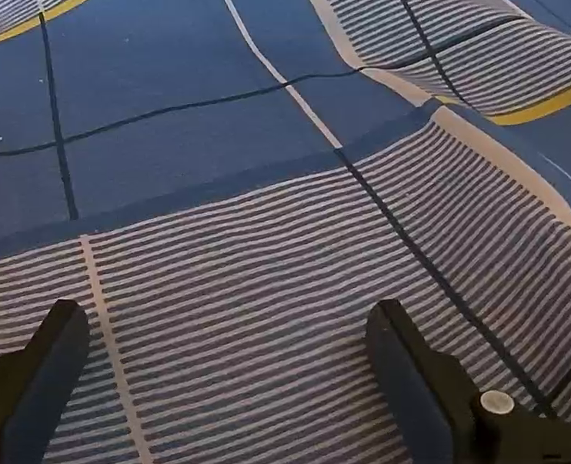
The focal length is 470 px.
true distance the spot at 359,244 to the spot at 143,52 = 140 millimetres
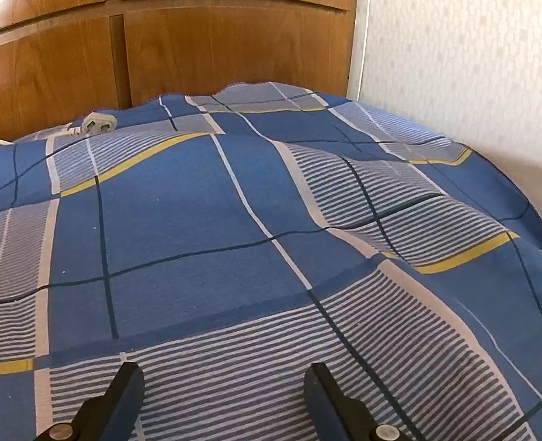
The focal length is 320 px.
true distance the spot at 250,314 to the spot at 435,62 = 461 millimetres
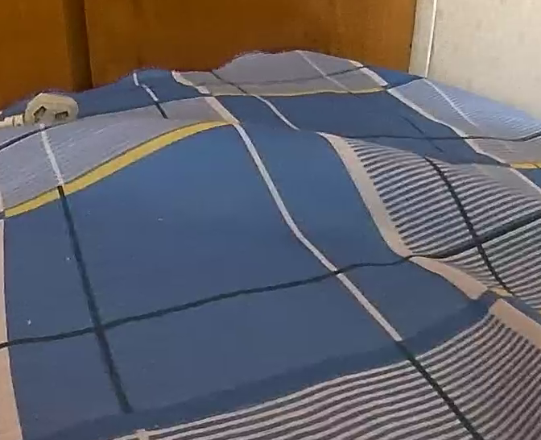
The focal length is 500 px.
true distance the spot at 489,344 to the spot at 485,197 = 90 millimetres
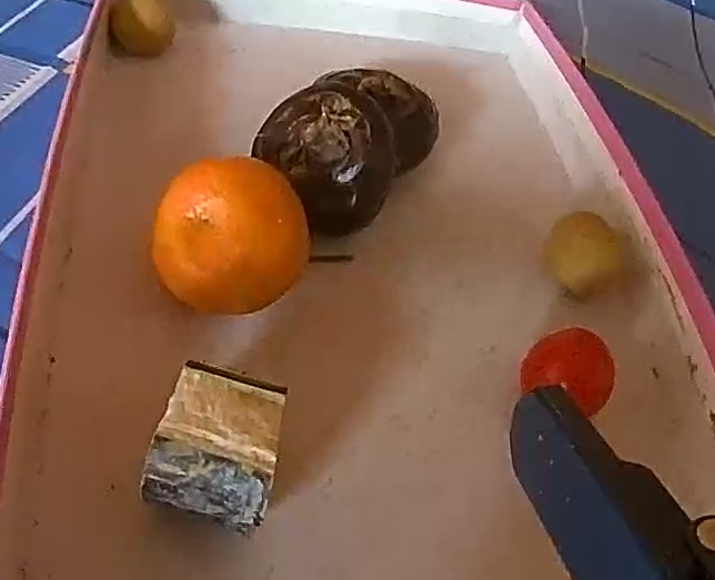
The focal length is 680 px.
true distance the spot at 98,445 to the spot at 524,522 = 108 millimetres
